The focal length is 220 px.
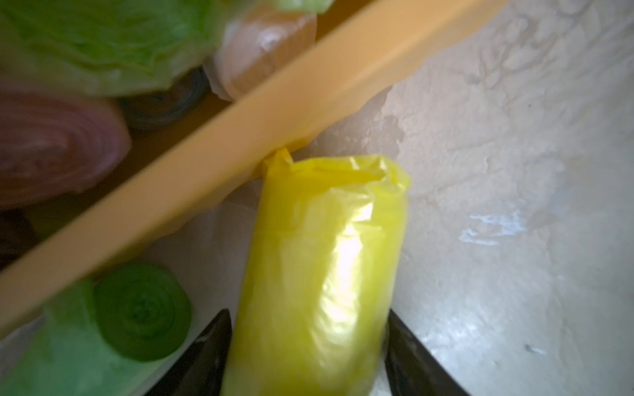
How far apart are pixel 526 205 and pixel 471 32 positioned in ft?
0.24

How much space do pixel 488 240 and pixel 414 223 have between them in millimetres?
29

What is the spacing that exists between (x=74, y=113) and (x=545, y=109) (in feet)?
0.54

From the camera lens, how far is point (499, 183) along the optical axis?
0.303 feet

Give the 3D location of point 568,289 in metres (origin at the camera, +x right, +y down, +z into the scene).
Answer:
(0.103, 0.036, 0.087)

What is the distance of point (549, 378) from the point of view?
8.7cm

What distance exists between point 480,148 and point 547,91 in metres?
0.03

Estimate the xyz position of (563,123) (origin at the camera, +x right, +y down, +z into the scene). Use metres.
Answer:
(0.104, -0.026, 0.089)

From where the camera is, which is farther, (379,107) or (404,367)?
(379,107)

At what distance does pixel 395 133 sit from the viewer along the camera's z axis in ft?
0.32

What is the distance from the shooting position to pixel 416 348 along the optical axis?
72mm

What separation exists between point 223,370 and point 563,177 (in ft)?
0.48

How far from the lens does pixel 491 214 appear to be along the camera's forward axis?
92 mm

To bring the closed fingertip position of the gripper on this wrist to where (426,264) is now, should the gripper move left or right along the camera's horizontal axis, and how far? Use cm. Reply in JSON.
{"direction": "right", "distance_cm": 5.1}

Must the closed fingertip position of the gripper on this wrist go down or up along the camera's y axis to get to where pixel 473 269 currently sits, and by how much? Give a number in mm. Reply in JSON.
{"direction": "up", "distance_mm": 20}

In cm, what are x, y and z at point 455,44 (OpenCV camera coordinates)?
(6.5, -6.1, 9.7)

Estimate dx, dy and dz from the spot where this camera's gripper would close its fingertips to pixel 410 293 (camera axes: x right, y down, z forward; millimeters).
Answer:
(45, -9, 0)

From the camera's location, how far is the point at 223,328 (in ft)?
0.26

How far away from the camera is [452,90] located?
0.10 metres

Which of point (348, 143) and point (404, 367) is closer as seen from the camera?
point (404, 367)

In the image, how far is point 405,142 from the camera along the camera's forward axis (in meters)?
0.10

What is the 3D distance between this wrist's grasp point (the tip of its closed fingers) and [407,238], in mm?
54

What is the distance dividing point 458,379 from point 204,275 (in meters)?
0.12

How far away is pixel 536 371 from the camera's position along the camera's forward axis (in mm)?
88

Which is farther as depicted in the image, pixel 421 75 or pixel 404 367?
pixel 421 75
